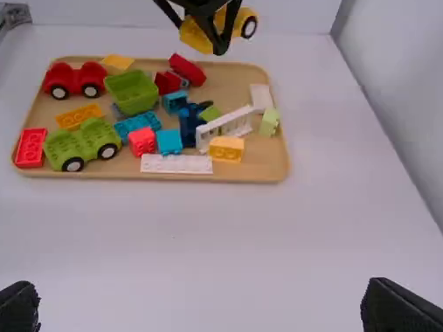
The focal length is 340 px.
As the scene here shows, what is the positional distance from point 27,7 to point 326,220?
26.30 inches

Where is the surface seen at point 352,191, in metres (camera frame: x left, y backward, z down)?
(-0.181, -0.486, 0.036)

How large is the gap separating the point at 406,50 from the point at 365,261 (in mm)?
360

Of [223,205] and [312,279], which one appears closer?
[312,279]

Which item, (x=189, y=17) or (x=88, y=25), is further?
(x=88, y=25)

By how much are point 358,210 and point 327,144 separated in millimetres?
120

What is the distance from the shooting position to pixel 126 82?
51.9 centimetres

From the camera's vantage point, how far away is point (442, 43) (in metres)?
0.502

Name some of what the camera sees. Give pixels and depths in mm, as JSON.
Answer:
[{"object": "small yellow brick", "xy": [226, 149], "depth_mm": 472}, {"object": "green open box", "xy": [132, 93], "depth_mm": 522}]

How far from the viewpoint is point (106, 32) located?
0.678 m

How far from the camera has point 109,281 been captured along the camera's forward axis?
359 mm

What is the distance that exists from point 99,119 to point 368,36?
20.81 inches

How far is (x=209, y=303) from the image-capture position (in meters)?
0.359

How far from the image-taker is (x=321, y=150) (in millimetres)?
531

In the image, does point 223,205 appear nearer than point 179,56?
Yes

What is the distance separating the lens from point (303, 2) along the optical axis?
27.99 inches

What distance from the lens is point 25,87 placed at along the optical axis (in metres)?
0.543

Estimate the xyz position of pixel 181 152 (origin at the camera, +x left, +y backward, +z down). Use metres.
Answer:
(0.056, -0.476, -0.019)
